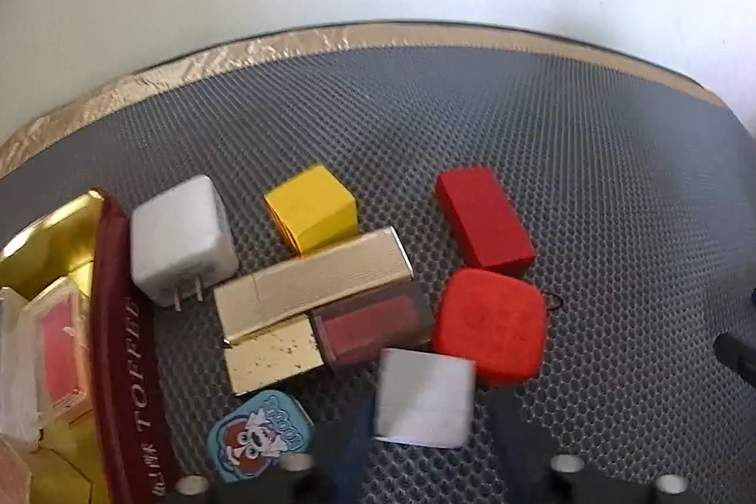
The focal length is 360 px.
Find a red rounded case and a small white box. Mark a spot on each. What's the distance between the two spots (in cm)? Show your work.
Red rounded case: at (488, 325), depth ≈ 13.6 cm
Small white box: at (424, 395), depth ≈ 11.0 cm
Difference in the image plane ≈ 3.1 cm
Depth difference = 13.6 - 11.0 = 2.6 cm
Distance = sqrt(difference in the image plane^2 + depth difference^2) = sqrt(3.1^2 + 2.6^2) = 4.0 cm
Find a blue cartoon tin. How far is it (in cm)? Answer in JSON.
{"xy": [259, 433], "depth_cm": 11.0}
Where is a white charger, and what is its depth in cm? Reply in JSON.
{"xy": [180, 239], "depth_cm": 12.4}
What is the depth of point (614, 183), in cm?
21.3
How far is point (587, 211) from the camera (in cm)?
19.8
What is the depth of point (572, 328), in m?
0.164
